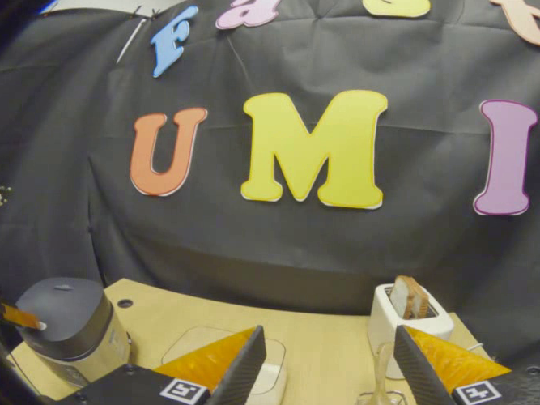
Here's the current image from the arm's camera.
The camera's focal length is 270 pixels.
1. How much farther from the camera is the surface at (176, 198) than the toaster at (384, 318)? I need it in millimetres. Just the number.
330
2. The surface at (263, 175) from the toaster at (384, 318), distance? I need it in millimetres. Just the number.
448
3. Quick one: depth of the surface at (241, 314)? I need it in millimetres. Just the number.
669
